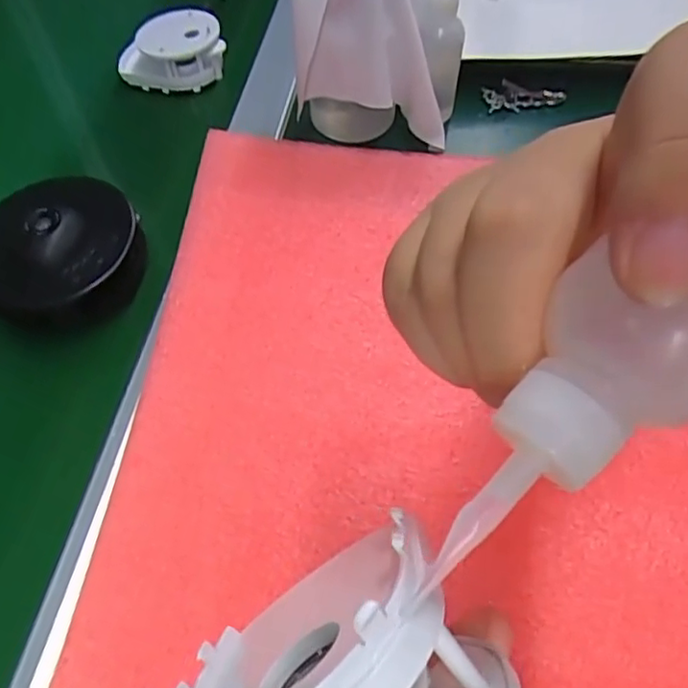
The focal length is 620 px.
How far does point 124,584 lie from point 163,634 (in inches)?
1.08

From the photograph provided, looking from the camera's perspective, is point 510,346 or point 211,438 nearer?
point 510,346

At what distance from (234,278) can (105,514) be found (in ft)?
0.480

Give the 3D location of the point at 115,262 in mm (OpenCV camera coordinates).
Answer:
(-129, -46, 348)

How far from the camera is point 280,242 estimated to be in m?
0.369

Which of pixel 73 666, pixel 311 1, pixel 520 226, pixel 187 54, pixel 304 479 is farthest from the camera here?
pixel 187 54

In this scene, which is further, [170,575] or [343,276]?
[343,276]

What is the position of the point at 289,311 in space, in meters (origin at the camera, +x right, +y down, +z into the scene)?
(-0.030, -0.018, 0.341)

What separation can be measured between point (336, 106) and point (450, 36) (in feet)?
0.271

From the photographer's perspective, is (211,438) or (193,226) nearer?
(211,438)

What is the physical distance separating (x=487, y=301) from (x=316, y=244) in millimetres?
262

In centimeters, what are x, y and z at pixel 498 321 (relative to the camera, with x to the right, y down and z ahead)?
(2.8, -0.4, 11.5)

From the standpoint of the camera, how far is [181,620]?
0.827ft

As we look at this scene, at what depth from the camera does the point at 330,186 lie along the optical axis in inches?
15.32

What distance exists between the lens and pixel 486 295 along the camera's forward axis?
0.375 ft

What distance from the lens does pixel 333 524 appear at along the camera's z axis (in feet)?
0.910

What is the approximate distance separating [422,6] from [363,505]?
11.65 inches

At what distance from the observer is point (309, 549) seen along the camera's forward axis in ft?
0.888

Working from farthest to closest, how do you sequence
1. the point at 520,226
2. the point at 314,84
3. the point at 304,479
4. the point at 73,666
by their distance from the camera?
the point at 314,84 → the point at 304,479 → the point at 73,666 → the point at 520,226

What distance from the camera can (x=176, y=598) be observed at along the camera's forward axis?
25.7cm

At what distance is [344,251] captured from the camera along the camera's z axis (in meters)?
0.366

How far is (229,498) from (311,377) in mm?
74

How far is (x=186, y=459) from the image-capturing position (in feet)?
0.968
